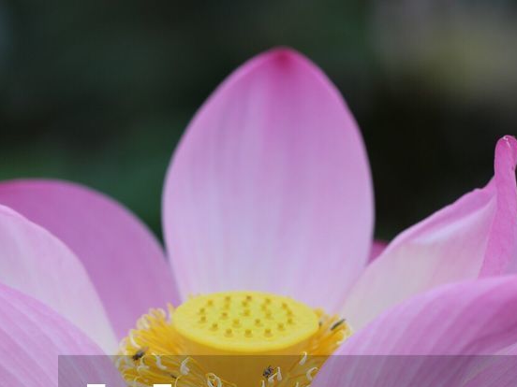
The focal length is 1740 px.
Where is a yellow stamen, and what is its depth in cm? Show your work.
Location: (232, 370)
Edge pixels: (122, 372), (320, 365)
Span in pixels = sqrt((320 - 122)^2 + (372 - 365)^2) = 198 px
Physical span: about 4.1 cm
Distance = focal length * physical span / span in pixels = 1740 * 4.1 / 198 = 36.0 cm
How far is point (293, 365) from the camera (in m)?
0.365
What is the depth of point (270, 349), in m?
0.352
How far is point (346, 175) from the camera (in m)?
0.396
